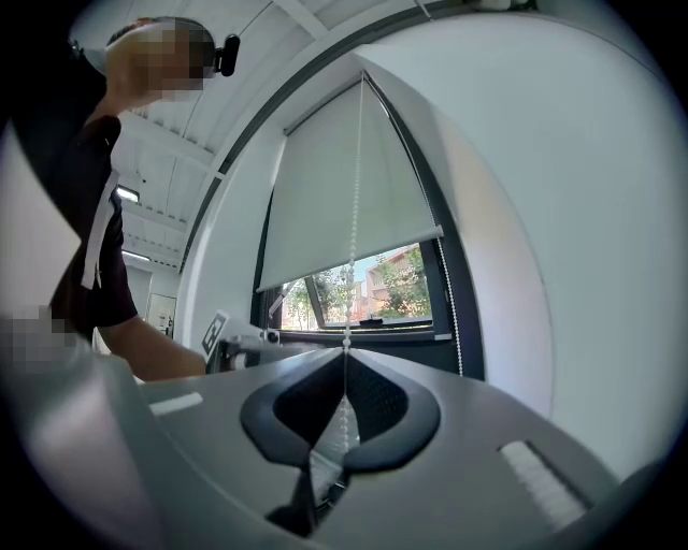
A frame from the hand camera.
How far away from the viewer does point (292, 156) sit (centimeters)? 77.1
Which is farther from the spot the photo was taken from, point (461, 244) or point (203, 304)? point (203, 304)
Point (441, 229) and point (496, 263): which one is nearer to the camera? point (496, 263)
